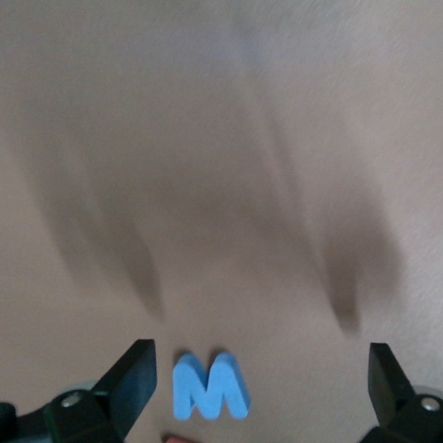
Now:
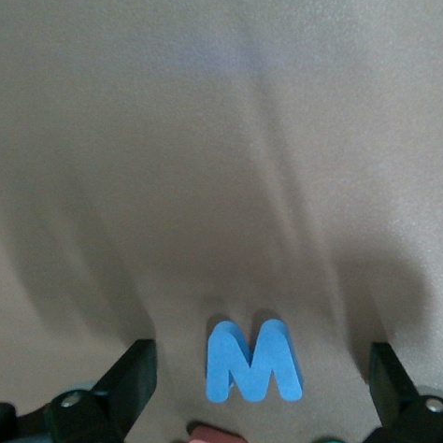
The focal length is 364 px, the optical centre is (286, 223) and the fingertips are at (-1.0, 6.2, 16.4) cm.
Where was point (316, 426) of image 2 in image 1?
[263, 437]
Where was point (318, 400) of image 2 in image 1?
[263, 416]
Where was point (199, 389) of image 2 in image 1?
[169, 408]
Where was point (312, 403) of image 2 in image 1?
[257, 419]
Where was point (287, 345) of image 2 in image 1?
[234, 374]
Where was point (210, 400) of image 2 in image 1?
[177, 418]
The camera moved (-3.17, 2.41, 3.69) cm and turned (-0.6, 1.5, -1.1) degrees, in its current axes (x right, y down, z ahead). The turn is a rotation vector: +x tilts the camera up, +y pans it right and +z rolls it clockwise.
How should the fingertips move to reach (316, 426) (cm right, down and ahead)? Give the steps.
In image 1: (263, 437)
Lens distortion: small
Corrected for the turn = (263, 437) rotated by (0.6, -1.5, 1.1) degrees = (250, 432)
Shift in x = 250 - 316 = -66 px
Pixels from centre = 250 - 286 = -36 px
Depth = (focal length * move right - pixels from centre * move ahead) / shift = (364 * (-3.17) - (-36) * 3.69) / (-66) = (-1153.88 - (-132.84)) / (-66) = -1021.04 / (-66) = 15.5 cm
Right of the camera ≈ 1.3 cm
Down from the camera ≈ 8.8 cm
From the fingertips = (right, down, depth) - fingertips = (1.3, 8.8, 15.5) - (-1.0, 6.2, 16.4) = (2.3, 2.6, -0.9) cm
Between the fingers? no
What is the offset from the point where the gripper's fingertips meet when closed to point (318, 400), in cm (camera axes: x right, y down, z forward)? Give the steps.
In image 1: (263, 416)
Lens distortion: small
Corrected for the turn = (263, 416) rotated by (0.6, -1.5, 1.1) degrees = (250, 411)
Shift in x = 250 - 318 = -68 px
Pixels from centre = 250 - 286 = -36 px
Depth = (focal length * move right - pixels from centre * move ahead) / shift = (364 * (-3.17) - (-36) * 3.69) / (-68) = (-1153.88 - (-132.84)) / (-68) = -1021.04 / (-68) = 15.0 cm
Right of the camera = (x - centre x) * depth / focal length = (318 - 286) * 15.0 / 364 = 1.3 cm
Down from the camera = (y - centre y) * depth / focal length = (400 - 223) * 15.0 / 364 = 7.3 cm
From the fingertips = (right, down, depth) - fingertips = (1.3, 7.3, 15.0) - (-1.0, 6.2, 16.4) = (2.3, 1.1, -1.4) cm
Between the fingers? maybe
